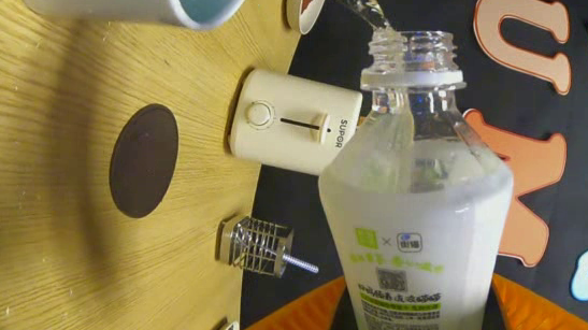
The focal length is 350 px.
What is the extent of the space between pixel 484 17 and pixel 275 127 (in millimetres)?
576

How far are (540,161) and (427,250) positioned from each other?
72.5cm

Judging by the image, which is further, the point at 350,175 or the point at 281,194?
the point at 281,194

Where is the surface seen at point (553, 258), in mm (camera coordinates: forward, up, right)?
(620, -271, 561)

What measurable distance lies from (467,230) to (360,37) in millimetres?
664

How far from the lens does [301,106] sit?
412mm

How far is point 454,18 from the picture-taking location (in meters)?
0.64

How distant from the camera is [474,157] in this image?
0.267 feet

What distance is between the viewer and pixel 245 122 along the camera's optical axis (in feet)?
1.38

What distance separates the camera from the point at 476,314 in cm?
9.8

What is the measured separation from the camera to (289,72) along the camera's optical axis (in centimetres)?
67.1

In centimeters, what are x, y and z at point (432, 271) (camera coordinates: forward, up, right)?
(8.5, -3.4, 3.5)

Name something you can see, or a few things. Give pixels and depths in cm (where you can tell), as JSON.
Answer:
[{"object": "small cream appliance", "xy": [295, 122], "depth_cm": 41.5}, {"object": "wooden table", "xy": [37, 181]}, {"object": "bottle", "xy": [415, 234], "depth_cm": 8.1}, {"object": "dark round coaster", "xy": [143, 160]}]

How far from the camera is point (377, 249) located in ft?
0.29

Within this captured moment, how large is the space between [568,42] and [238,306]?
103.3 centimetres

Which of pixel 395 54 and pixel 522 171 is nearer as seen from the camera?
pixel 395 54

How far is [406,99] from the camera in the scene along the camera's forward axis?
89mm
